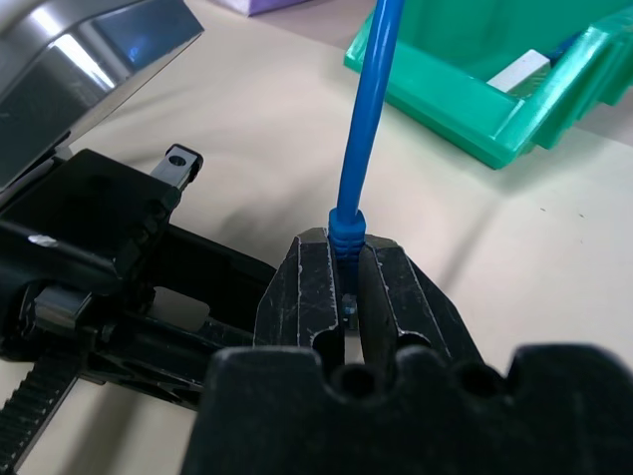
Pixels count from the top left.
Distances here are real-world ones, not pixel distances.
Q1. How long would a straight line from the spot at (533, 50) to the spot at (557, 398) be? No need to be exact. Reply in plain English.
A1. roughly 27 centimeters

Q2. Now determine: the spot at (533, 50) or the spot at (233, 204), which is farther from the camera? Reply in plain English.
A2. The spot at (533, 50) is further away.

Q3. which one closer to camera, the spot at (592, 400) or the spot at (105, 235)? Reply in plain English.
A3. The spot at (592, 400) is closest.

